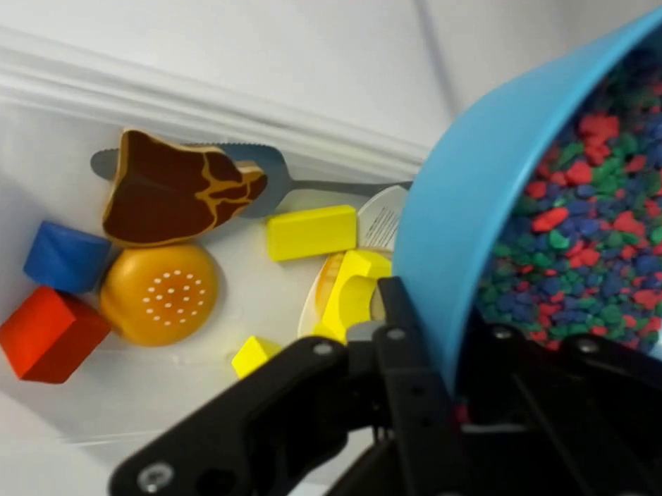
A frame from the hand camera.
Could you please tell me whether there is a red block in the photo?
Yes, there is.
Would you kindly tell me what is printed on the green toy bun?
The toy bun is actually orange-brown rather than green, and it has small white dots on it.
Tell me the distance between the camera and the spot at [108, 91]. No need to be exact.
11 in.
distance camera point [93, 393]
No need to be exact.
13 in or so.
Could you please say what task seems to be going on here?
The robot or hand-held gripper seems to be holding a blue container of small colourful pieces, perhaps to move it or pour it out.
How far off is the bun at [156, 296] from whoever took this picture? No need to be exact.
12 in, roughly.
